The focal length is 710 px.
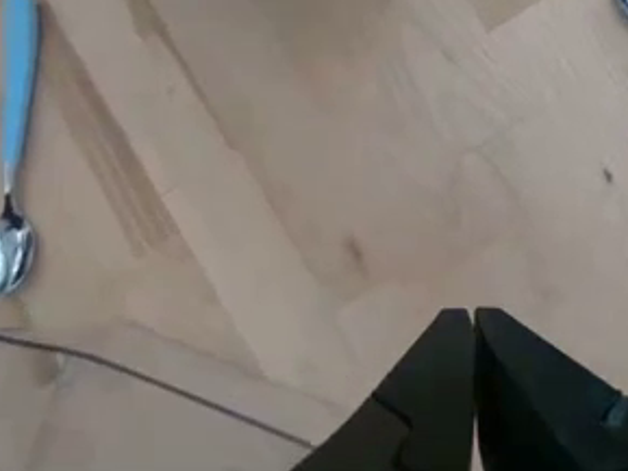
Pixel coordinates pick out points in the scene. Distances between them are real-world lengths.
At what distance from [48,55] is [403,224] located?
0.681 feet

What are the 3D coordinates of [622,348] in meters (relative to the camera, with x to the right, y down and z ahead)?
(0.152, 0.056, 0.331)

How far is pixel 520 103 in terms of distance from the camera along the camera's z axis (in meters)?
0.337

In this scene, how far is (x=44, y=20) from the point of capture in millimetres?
386

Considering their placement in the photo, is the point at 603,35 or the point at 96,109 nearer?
the point at 603,35

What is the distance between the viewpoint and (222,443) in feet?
1.224

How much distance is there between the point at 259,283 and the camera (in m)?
0.367

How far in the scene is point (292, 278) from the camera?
1.192 feet

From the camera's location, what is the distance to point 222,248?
37.0 centimetres

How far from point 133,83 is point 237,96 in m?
0.056

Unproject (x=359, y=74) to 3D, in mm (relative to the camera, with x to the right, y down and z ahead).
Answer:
(24, -81, 353)

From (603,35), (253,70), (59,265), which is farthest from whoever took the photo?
(59,265)

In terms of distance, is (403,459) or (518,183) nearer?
(403,459)

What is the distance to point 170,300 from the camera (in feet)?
1.235

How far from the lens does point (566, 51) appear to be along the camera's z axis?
0.332 metres

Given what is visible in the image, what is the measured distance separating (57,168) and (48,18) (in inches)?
3.13

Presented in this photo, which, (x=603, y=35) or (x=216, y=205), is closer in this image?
(x=603, y=35)

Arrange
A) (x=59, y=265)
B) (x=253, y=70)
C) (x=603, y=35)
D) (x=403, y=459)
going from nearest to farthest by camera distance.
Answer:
(x=403, y=459) < (x=603, y=35) < (x=253, y=70) < (x=59, y=265)

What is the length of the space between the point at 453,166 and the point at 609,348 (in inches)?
4.68

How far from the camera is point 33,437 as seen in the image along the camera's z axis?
394 millimetres

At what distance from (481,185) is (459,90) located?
4.9cm

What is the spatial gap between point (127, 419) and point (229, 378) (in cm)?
6.0

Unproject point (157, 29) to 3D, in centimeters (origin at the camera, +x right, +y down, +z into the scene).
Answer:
(-8.0, -10.7, 37.4)
